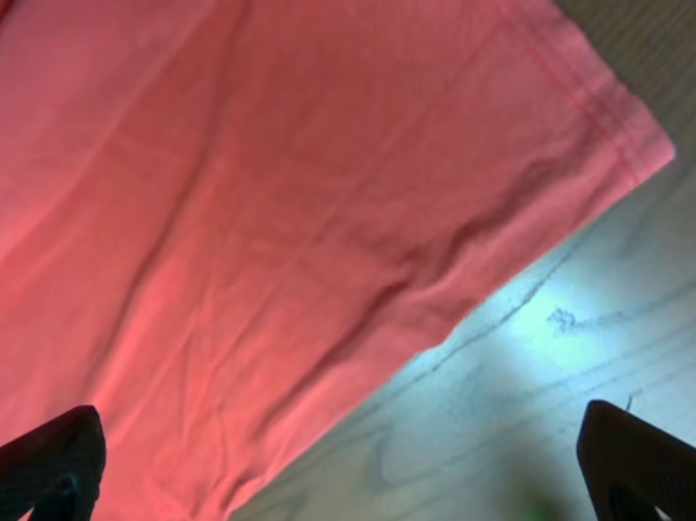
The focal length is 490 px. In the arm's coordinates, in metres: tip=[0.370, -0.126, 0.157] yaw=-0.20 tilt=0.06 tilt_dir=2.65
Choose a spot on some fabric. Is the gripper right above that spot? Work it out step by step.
Fabric: at (210, 194)
Going straight down, the gripper lands at: (357, 202)
Gap right in the picture: about -0.077 m
Gap up in the picture: about 0.003 m
Picture right, in the arm's axes = (cos(yaw), sin(yaw)) = (cos(-0.20), sin(-0.20)) = (0.980, -0.199)
Picture up, in the arm's axes = (-sin(yaw), cos(yaw)) = (0.199, 0.980)
Move = gap right * picture right + gap up * picture up = -0.077 * (0.980, -0.199) + 0.003 * (0.199, 0.980) = (-0.075, 0.018) m
New position = tip + move = (0.370, -0.126) + (-0.075, 0.018) = (0.295, -0.108) m
Distance to move = sqrt((-0.075)^2 + 0.018^2) = 0.077 m
Lined up (within 0.02 m)? 0.077 >= 0.02, so no
